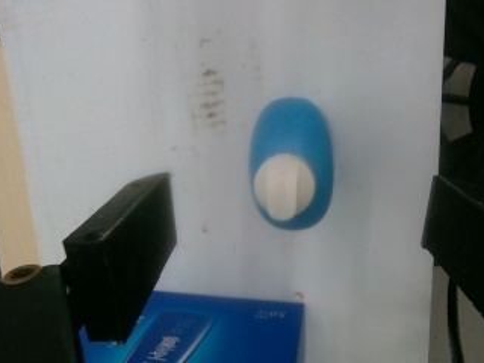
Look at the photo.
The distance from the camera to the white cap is 16.9 centimetres.
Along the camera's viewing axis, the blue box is 34.3 centimetres out.
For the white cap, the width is 3.1 centimetres.
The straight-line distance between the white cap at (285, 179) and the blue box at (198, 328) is 24.7 centimetres.
